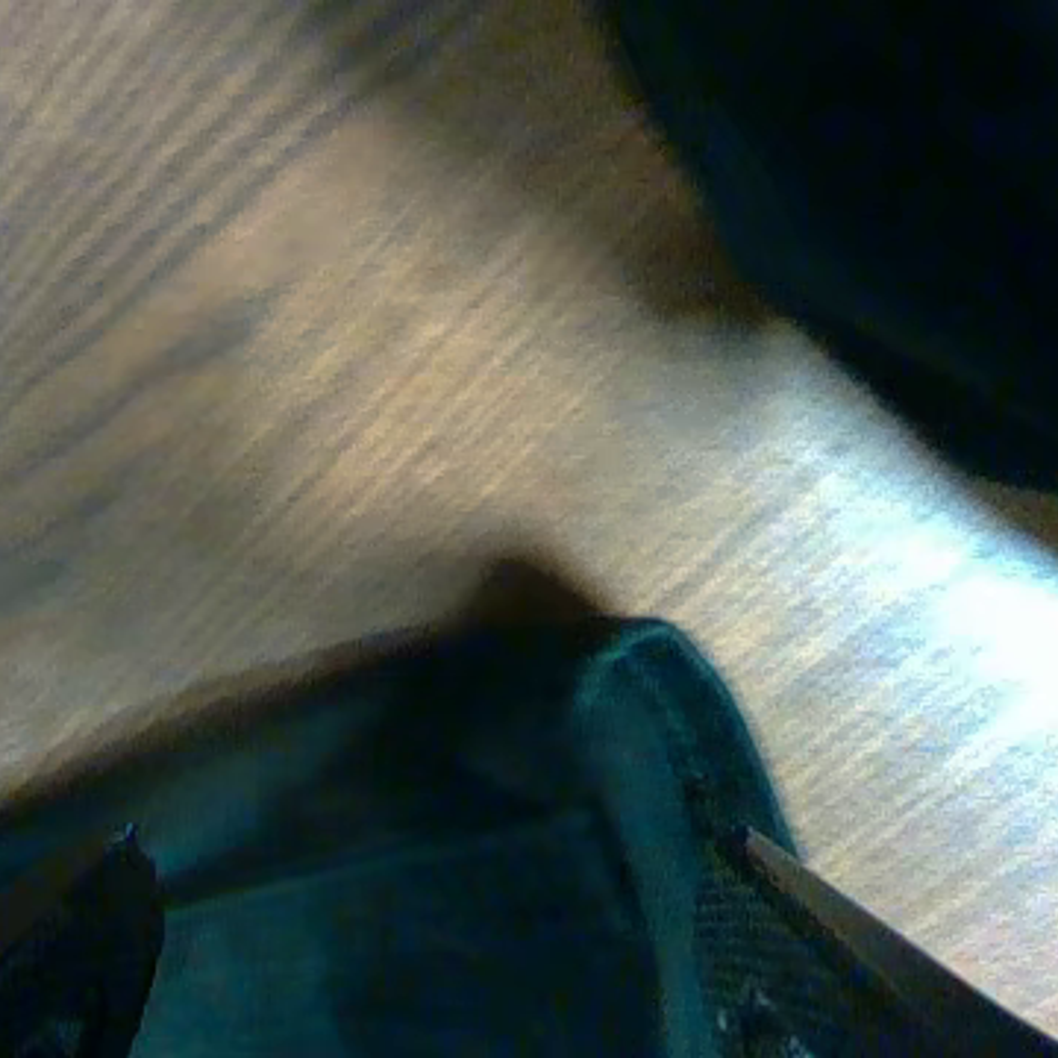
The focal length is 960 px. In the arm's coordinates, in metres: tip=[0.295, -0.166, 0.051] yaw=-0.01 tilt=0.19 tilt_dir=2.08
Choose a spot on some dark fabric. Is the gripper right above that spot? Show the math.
Dark fabric: at (1035, 189)
Spot straight below the gripper: (461, 647)
Error right in the picture ~ 0.042 m
Error up in the picture ~ 0.063 m
Picture right, in the arm's axes = (cos(yaw), sin(yaw)) = (cos(-0.01), sin(-0.01)) = (1.000, -0.010)
Picture up, in the arm's axes = (-sin(yaw), cos(yaw)) = (0.010, 1.000)
Move = error right * picture right + error up * picture up = 0.042 * (1.000, -0.010) + 0.063 * (0.010, 1.000) = (0.043, 0.063) m
Goal = tip + move = (0.295, -0.166) + (0.043, 0.063) = (0.338, -0.103) m
Length of the move = sqrt(0.043**2 + 0.063**2) = 0.076 m
Lined up (within 0.02 m)? 0.076 >= 0.02, so no
